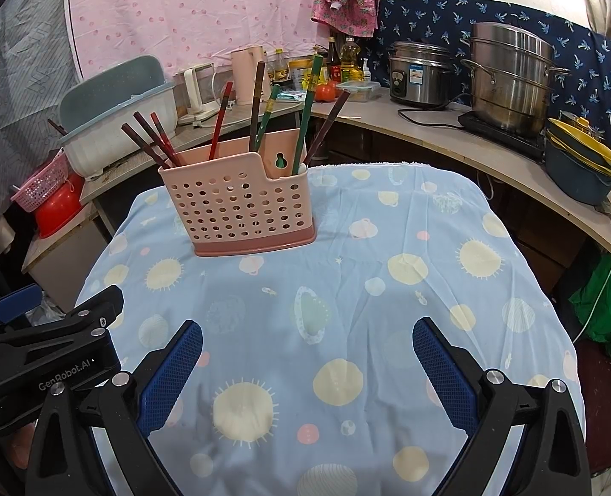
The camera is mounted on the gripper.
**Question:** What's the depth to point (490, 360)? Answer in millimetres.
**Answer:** 204 mm

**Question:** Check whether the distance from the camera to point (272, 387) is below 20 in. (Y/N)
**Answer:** Y

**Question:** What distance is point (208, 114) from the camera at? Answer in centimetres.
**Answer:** 83.2 cm

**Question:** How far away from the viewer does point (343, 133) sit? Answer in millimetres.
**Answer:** 937 mm

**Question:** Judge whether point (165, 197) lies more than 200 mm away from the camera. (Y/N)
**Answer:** Y

